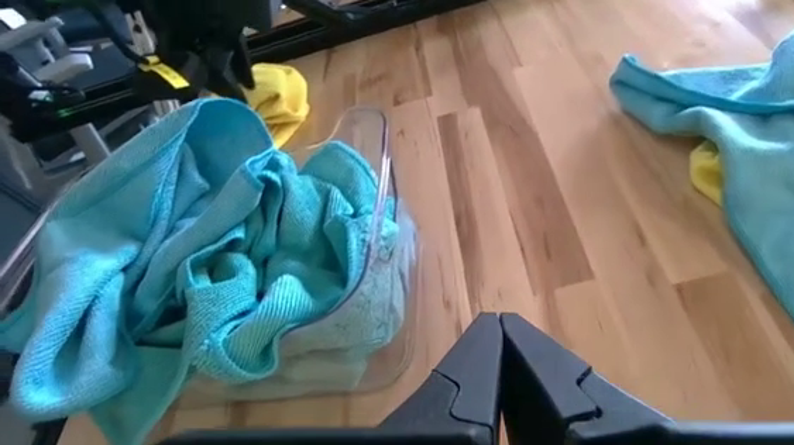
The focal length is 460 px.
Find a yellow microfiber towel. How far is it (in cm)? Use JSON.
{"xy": [277, 97], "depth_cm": 48.7}
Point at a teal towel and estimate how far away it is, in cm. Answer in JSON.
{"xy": [202, 241], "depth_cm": 25.5}
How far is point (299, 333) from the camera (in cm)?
22.1
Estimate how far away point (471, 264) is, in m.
0.344
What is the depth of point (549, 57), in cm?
48.6
